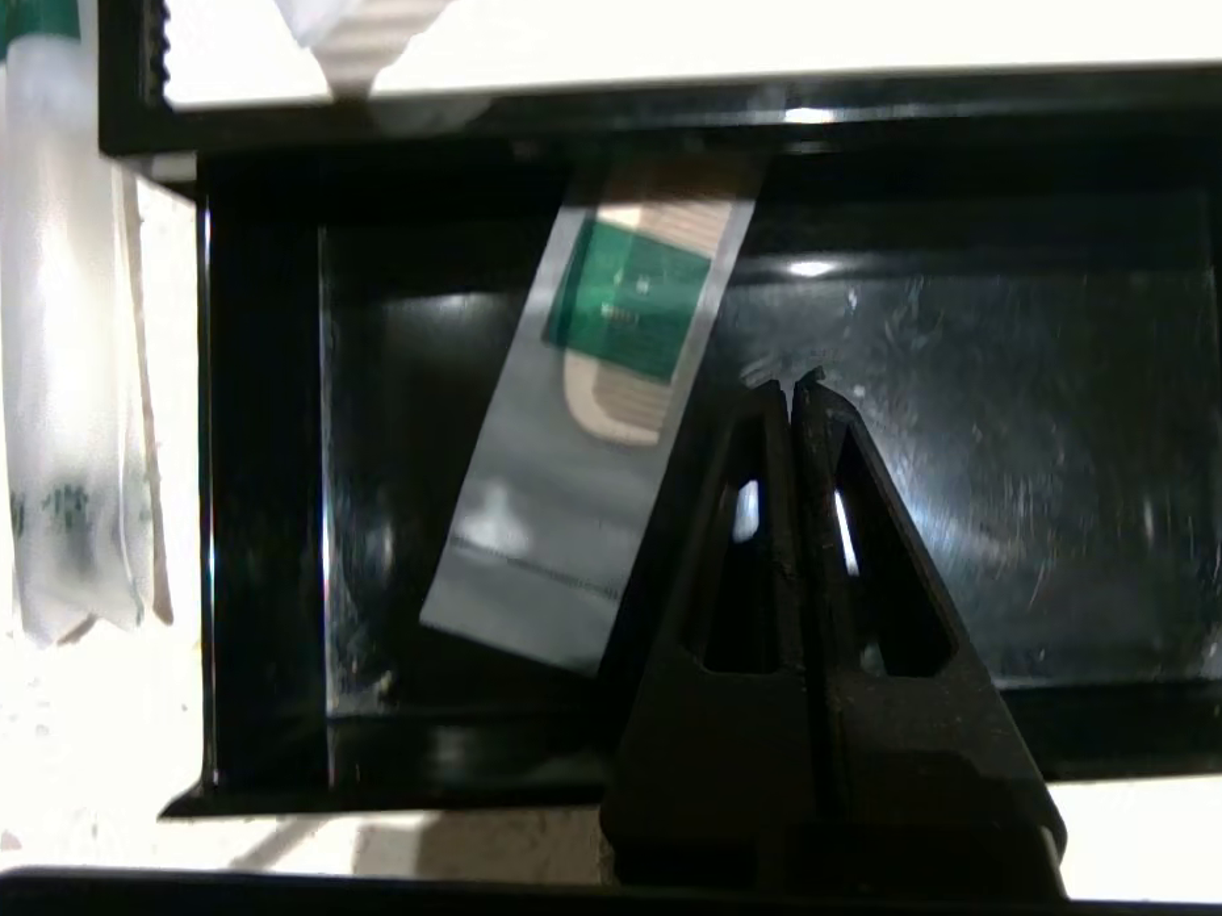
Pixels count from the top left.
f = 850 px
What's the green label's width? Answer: 1.1 inches
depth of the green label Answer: 7.1 inches
